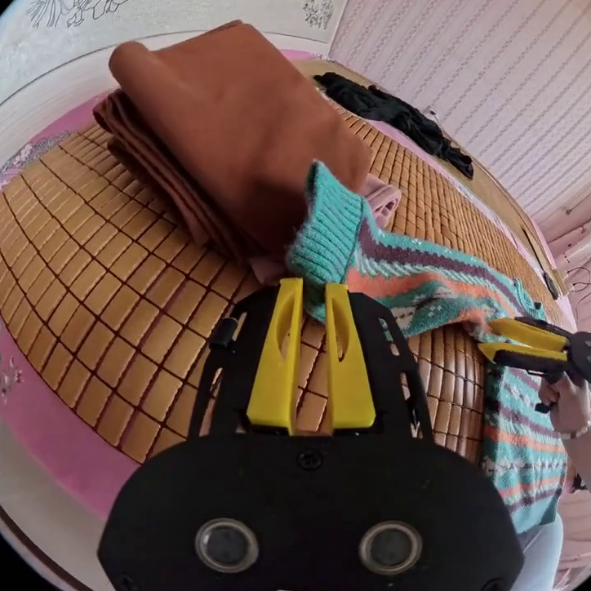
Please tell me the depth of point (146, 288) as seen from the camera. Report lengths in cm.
around 19 centimeters
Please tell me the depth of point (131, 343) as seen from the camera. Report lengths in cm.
around 17 centimeters
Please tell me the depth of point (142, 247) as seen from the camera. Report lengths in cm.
around 21 centimeters
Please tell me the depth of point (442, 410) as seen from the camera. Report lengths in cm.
around 24 centimeters
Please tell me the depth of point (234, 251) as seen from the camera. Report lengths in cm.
around 23 centimeters
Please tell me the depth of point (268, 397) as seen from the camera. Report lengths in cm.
around 7 centimeters
